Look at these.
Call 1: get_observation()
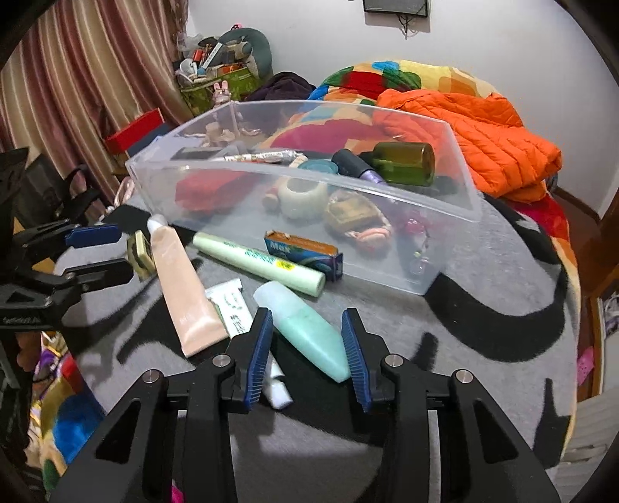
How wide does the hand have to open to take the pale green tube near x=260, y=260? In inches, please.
0.6
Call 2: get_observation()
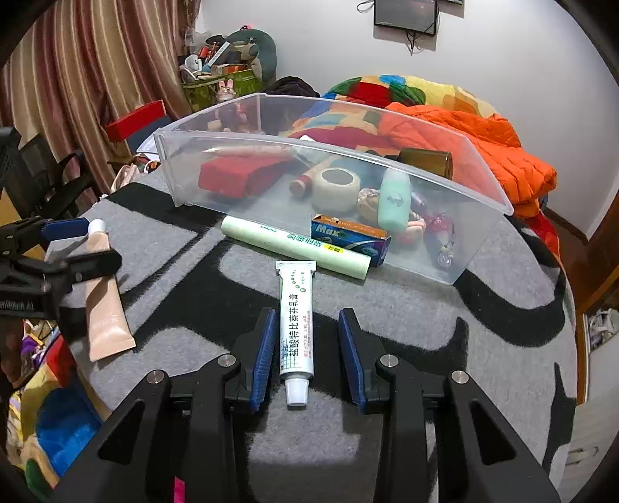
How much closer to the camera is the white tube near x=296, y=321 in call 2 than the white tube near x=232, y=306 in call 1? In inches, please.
0.9
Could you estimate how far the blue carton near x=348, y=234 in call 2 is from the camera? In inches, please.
5.7
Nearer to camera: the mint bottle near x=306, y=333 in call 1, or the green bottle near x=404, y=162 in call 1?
mint bottle
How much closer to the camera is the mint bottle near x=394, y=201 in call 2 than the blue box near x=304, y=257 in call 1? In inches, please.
0.9
